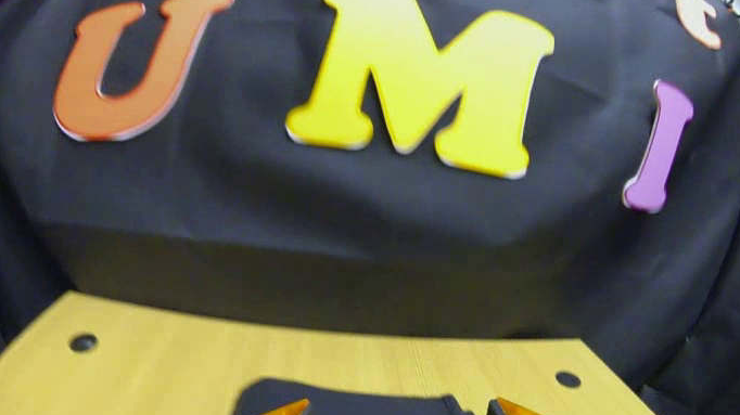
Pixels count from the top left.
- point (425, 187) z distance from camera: 40.7 centimeters.
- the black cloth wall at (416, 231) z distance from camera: 42.2 centimeters.
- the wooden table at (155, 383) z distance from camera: 37.3 centimeters.
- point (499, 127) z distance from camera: 38.2 centimeters.
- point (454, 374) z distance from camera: 43.0 centimeters.
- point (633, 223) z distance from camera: 44.5 centimeters.
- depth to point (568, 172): 39.8 centimeters.
